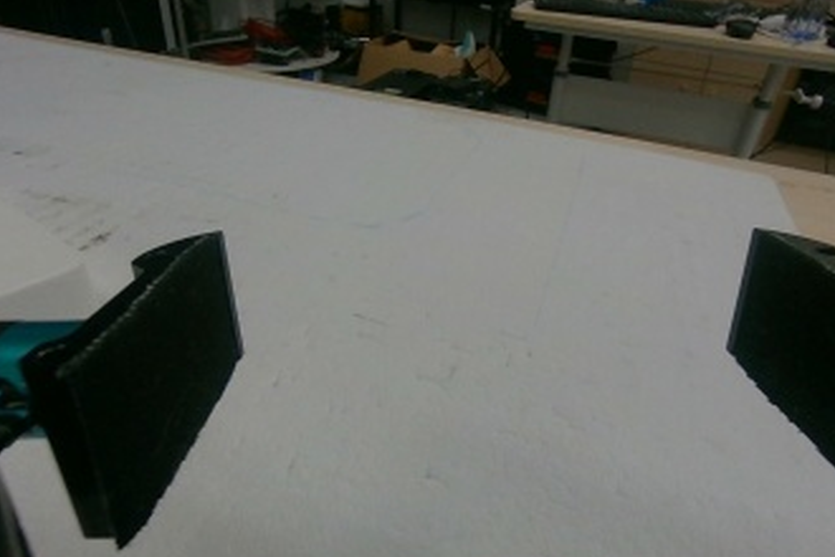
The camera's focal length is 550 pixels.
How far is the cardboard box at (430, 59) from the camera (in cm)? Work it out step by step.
Real size: about 64.6 cm
Opposite edges: (363, 59), (499, 59)
Size in the image = 499 - 363 = 136 px
Distance = focal length * real size / size in the image = 550 * 64.6 / 136 = 261.2 cm
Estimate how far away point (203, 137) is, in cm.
34.9
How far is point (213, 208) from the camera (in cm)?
27.1
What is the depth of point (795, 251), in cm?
8.2
